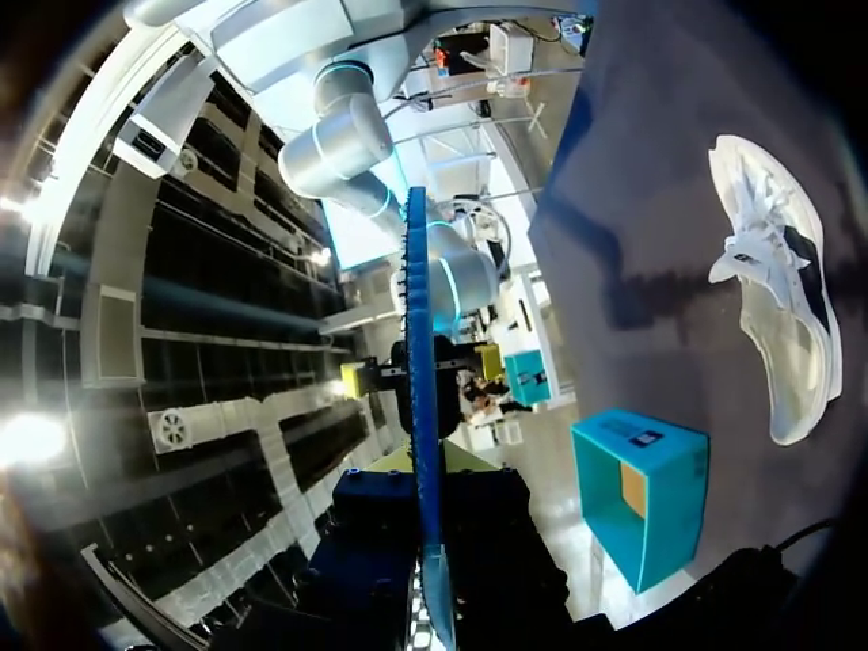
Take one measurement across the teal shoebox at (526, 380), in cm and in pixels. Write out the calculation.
Physical size ≈ 29.3 cm
Endpoints: (520, 352), (532, 404)
Size in pixels = √((532 - 520)² + (404 - 352)²) = 53 px
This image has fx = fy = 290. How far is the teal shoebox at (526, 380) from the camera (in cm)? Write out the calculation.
Distance from the camera = focal length × physical size / size in pixels = 290 × 29.3 / 53 = 160.3 cm
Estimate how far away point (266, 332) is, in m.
5.130
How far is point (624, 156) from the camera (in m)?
0.328
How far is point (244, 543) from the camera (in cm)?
330.3
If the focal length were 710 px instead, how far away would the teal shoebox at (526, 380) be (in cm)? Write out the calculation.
Distance from the camera = focal length × physical size / size in pixels = 710 × 29.3 / 53 = 392.5 cm
